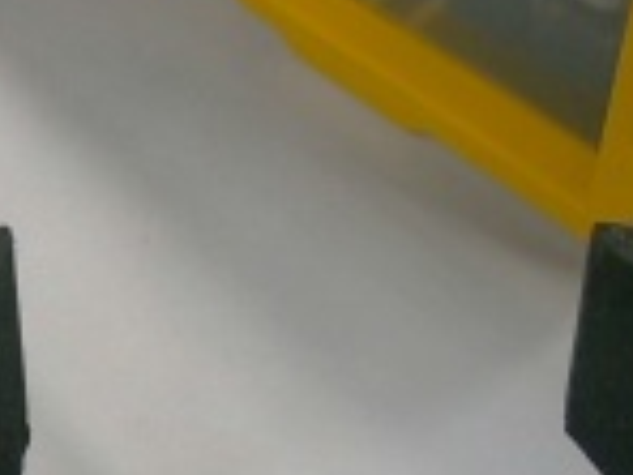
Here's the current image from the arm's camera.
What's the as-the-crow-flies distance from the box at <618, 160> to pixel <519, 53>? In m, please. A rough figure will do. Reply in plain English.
Looks like 0.04 m.
